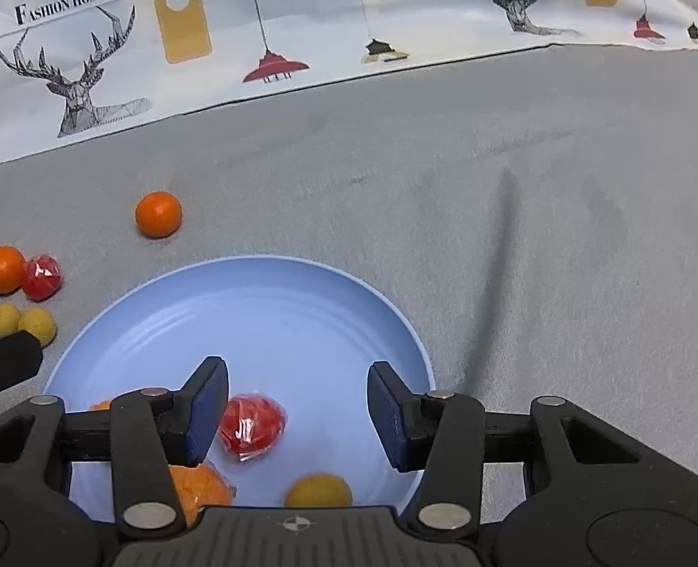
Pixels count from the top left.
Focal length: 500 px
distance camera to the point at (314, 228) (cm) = 35
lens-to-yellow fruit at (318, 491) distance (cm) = 19
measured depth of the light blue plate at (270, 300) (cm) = 29
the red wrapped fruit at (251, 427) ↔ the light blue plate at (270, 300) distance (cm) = 9
